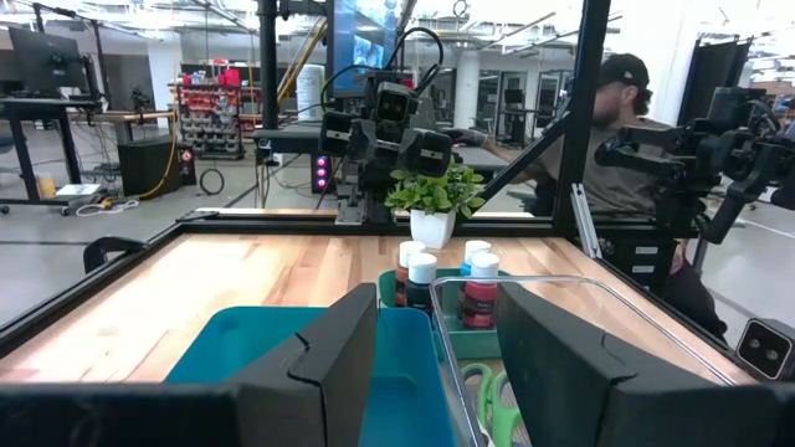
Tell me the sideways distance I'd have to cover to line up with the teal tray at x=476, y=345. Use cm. right 6.2 centimeters
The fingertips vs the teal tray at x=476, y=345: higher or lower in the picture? higher
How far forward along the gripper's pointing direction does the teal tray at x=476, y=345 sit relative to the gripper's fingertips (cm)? 23.0 centimeters
